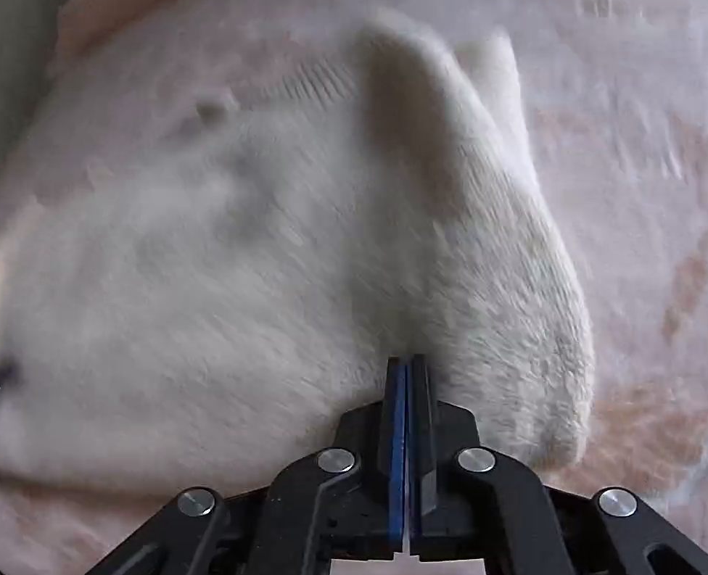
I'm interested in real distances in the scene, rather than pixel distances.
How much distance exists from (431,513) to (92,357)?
18.0cm

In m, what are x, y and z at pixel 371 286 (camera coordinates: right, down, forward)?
(0.006, 0.000, 0.144)

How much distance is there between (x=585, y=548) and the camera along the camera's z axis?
6.0 centimetres

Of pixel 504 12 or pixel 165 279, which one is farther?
pixel 504 12

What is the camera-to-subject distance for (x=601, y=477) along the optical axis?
4.30 inches

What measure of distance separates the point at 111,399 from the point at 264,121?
0.16 m

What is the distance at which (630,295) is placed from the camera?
0.428 feet

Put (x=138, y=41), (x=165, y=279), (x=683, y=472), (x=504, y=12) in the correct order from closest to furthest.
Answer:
(x=683, y=472), (x=165, y=279), (x=504, y=12), (x=138, y=41)

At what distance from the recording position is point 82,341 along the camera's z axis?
197mm

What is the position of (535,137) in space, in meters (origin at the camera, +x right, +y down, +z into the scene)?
(0.080, -0.067, 0.182)

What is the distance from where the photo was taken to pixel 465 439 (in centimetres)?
8.8

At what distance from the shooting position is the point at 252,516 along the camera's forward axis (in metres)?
0.07

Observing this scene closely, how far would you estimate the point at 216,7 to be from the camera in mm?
531

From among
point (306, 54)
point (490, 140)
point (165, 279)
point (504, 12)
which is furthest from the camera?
point (306, 54)

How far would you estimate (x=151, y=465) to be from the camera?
0.495 feet

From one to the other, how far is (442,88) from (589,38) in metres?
0.13

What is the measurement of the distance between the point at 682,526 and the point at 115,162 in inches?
18.67

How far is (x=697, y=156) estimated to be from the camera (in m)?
0.14

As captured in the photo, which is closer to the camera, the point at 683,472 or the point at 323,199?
the point at 683,472

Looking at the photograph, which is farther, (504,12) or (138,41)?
(138,41)

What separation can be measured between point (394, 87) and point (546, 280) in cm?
11.5

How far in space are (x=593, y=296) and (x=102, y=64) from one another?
91.2 cm

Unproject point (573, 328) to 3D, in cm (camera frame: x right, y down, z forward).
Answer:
(5.7, 1.2, 10.8)
